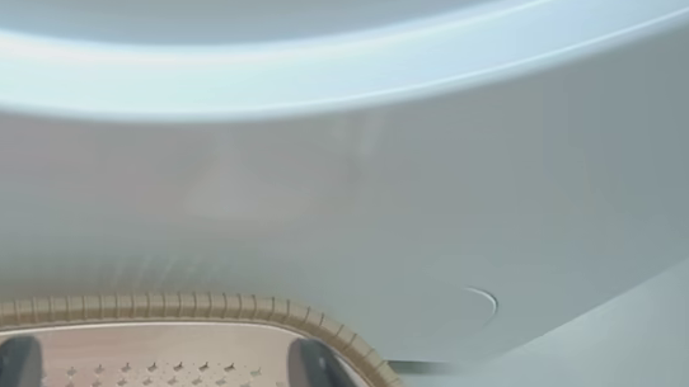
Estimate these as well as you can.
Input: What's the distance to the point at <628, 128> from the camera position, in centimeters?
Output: Somewhere near 24.8 centimeters.
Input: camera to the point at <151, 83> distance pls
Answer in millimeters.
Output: I'd estimate 175 millimeters.
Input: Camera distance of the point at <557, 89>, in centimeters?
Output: Close to 22.0 centimeters.
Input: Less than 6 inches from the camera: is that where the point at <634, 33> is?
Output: No
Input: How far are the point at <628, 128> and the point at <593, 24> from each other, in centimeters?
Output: It comes to 6.1 centimeters.
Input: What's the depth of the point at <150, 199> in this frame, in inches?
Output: 8.5 inches or so.
